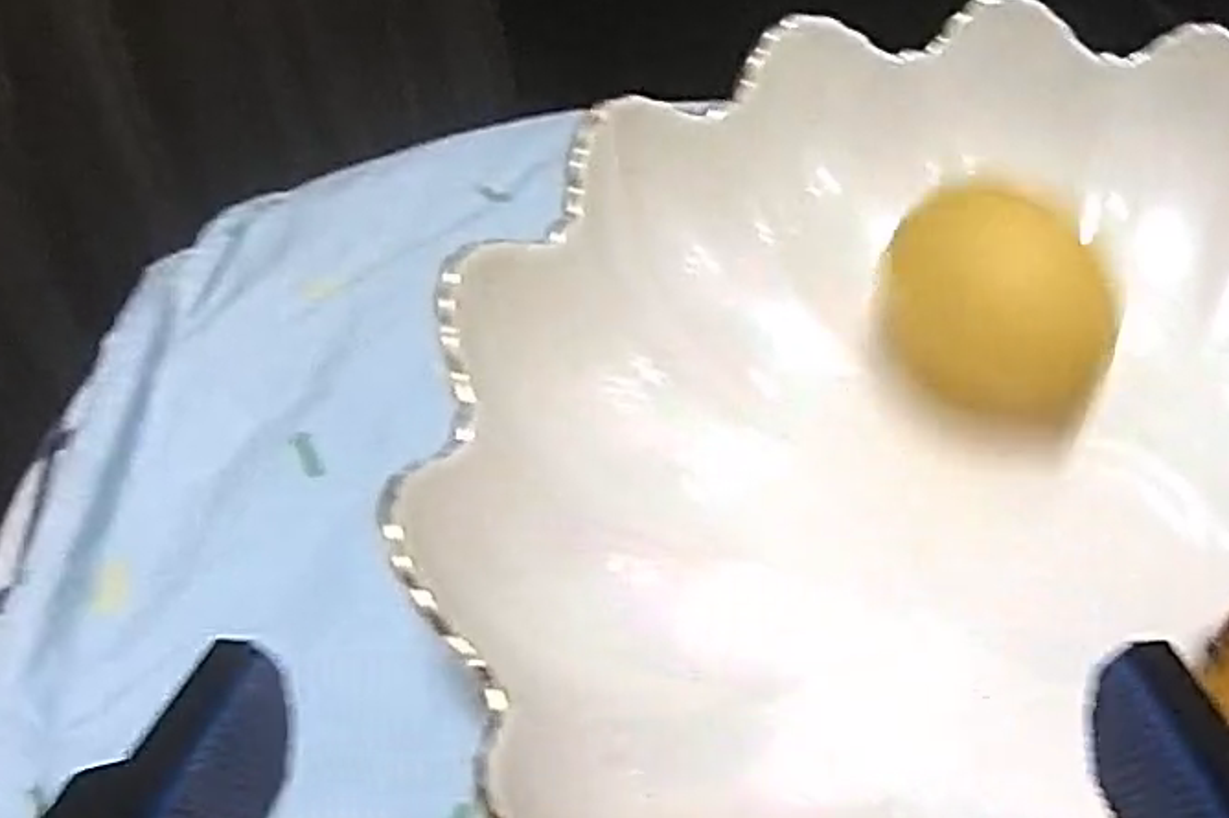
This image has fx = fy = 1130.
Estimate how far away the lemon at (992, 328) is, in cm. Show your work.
Actual span ~ 5.2 cm
Edge pixels: (973, 413), (1024, 192)
Span in the image = sqrt((1024 - 973)**2 + (413 - 192)**2) = 227 px
Depth = focal length * actual span / span in the image = 1130 * 5.2 / 227 = 25.9 cm
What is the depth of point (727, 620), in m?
0.239
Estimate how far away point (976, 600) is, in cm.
24.5
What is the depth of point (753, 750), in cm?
21.5
